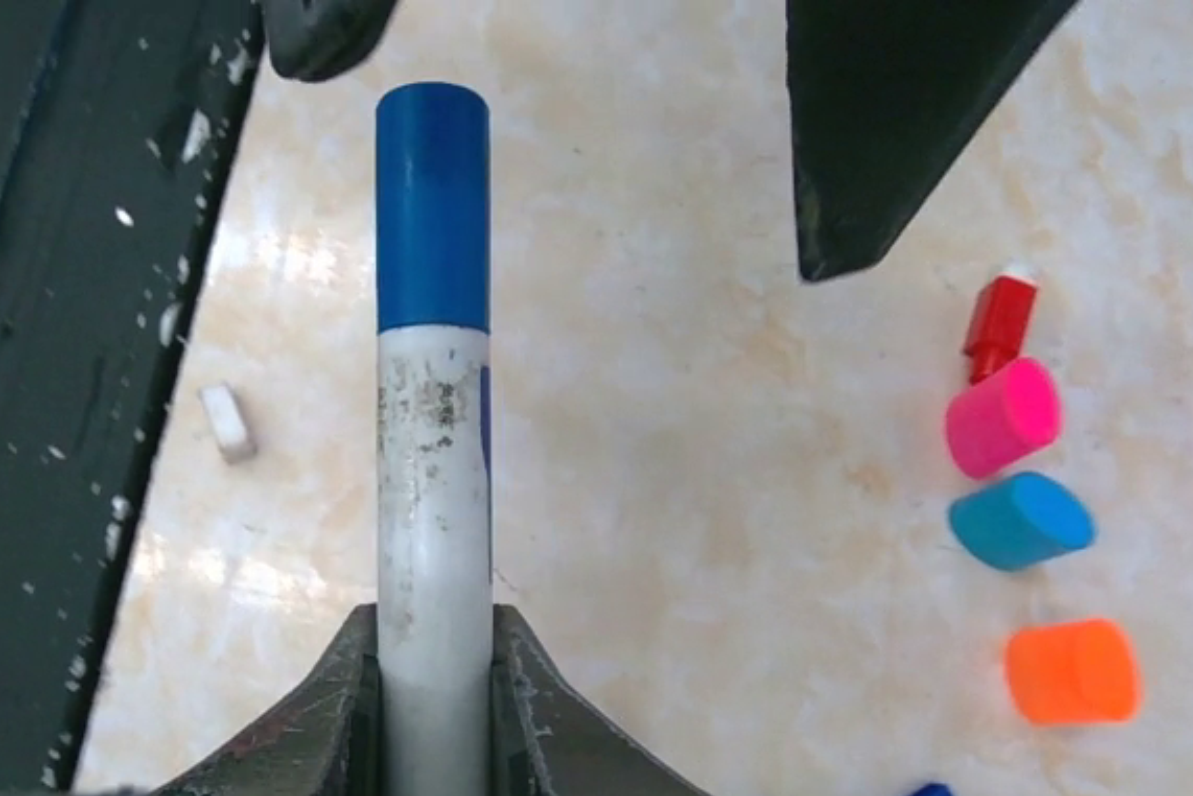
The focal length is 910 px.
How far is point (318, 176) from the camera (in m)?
0.288
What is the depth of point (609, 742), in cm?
9.1
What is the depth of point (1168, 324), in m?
0.281
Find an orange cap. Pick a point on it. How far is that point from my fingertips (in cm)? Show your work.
Where the fingertips would meet: at (444, 632), depth ≈ 14.9 cm
Orange cap: at (1068, 663), depth ≈ 22.9 cm
Forward = object depth - fingertip depth = 22.9 - 14.9 = 8.0 cm
Right of the fingertips ≈ 15.8 cm
Down from the fingertips ≈ 1.9 cm
Straight-line distance = √(forward² + right² + down²) = √(8.0² + 15.8² + 1.9²) = 17.8 cm
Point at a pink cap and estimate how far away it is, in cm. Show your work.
Pixel: (1006, 416)
Edge pixels: (983, 381), (1023, 457)
Apparent span = √((1023 - 983)² + (457 - 381)²) = 86 px
Physical span ≈ 2.4 cm
Distance from the camera = focal length · physical span / apparent span = 910 · 2.4 / 86 = 25.4 cm
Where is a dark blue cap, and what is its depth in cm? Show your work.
Pixel: (433, 147)
Edge pixels: (433, 84), (433, 322)
Apparent span = 322 - 84 = 238 px
Physical span ≈ 3.0 cm
Distance from the camera = focal length · physical span / apparent span = 910 · 3.0 / 238 = 11.5 cm
